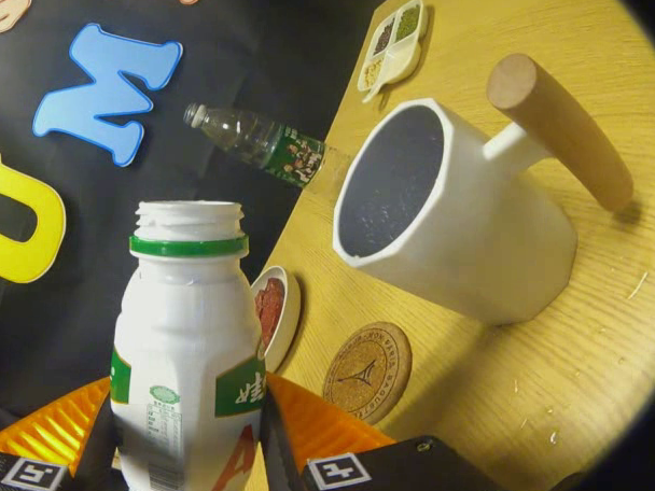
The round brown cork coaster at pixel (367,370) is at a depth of 23 centimetres.
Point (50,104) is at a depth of 54 centimetres.
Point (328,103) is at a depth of 74 centimetres.
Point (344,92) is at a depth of 74 centimetres.
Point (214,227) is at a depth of 10 centimetres.
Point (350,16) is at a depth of 72 centimetres.
